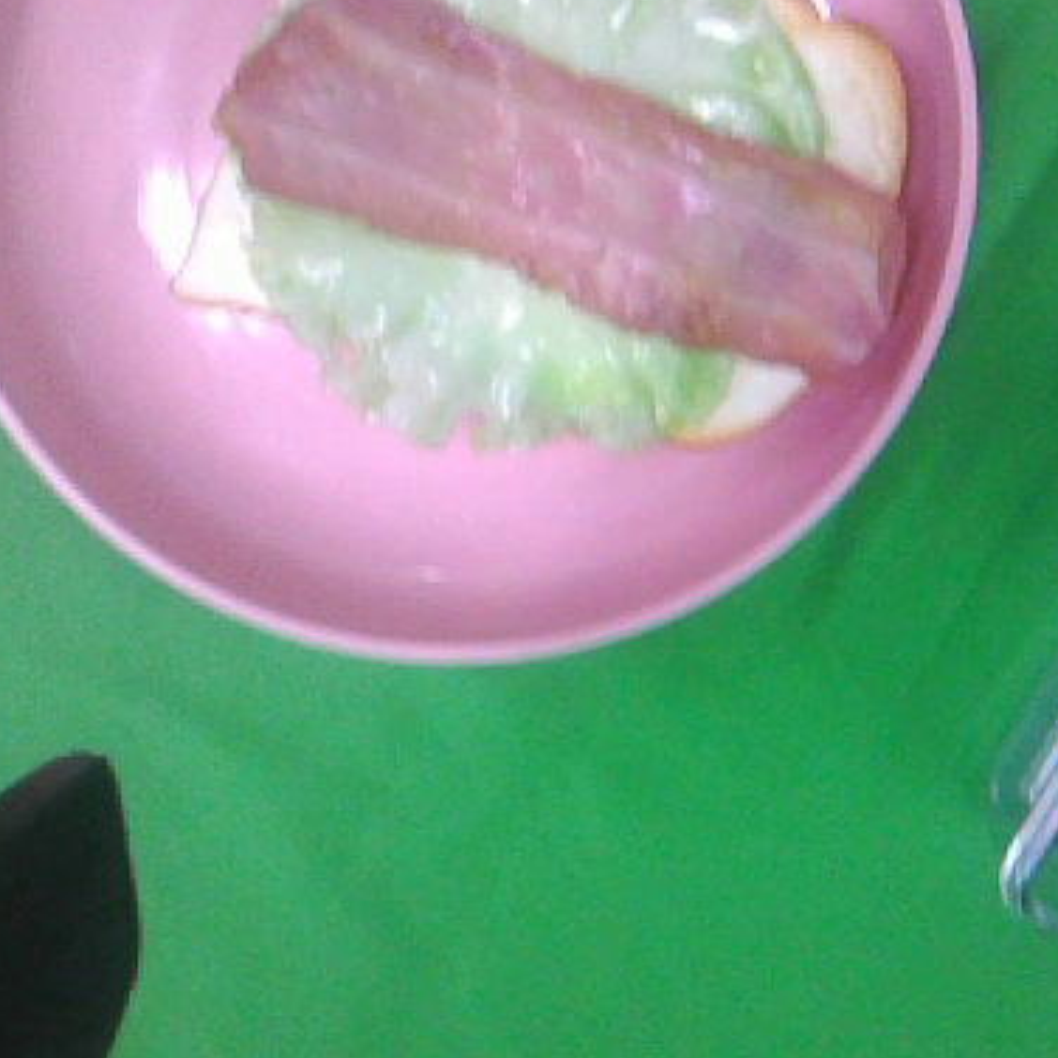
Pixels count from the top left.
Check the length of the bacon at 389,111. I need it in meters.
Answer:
approximately 0.134 m
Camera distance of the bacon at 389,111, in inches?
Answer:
approximately 10.7 in
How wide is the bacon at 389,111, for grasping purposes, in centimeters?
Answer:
approximately 4.0 cm
